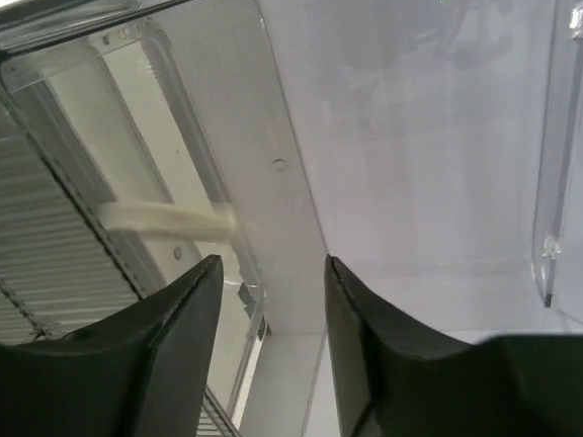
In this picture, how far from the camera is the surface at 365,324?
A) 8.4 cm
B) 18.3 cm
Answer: A
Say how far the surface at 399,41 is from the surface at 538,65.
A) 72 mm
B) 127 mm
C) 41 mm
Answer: B
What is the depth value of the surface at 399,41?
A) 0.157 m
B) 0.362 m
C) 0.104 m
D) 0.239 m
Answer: B
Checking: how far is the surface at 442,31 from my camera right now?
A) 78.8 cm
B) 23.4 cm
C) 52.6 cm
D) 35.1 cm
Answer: D
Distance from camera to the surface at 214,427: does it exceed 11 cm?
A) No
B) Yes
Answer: B
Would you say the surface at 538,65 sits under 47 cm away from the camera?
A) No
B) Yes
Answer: B
